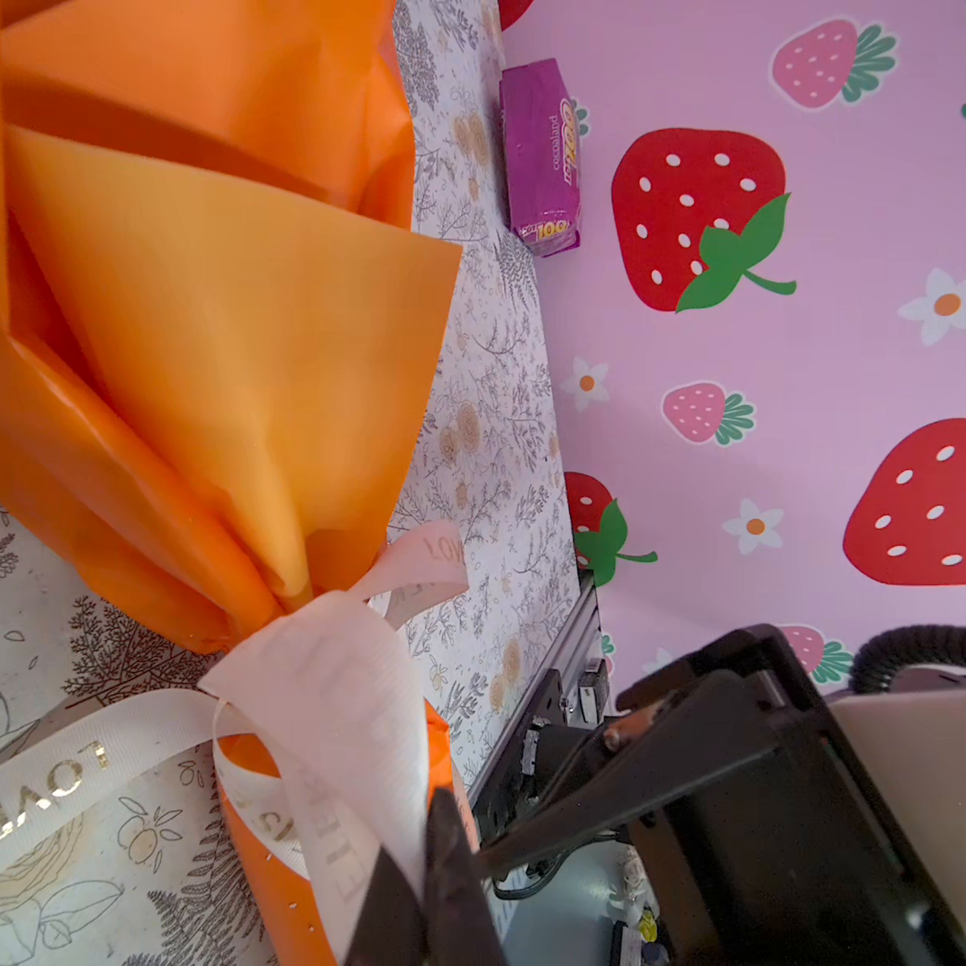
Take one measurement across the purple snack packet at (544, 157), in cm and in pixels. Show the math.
True size ≈ 7.1 cm
Edges: (506, 161), (578, 155)
Size in pixels = sqrt((578 - 506)^2 + (161 - 155)^2) = 72 px
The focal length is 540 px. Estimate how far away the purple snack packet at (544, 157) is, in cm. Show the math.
Distance = focal length * true size / size in pixels = 540 * 7.1 / 72 = 53.2 cm
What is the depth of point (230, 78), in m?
0.149
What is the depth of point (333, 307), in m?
0.147
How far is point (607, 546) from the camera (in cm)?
73.5
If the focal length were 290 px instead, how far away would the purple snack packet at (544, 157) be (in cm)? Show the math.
Distance = focal length * true size / size in pixels = 290 * 7.1 / 72 = 28.6 cm
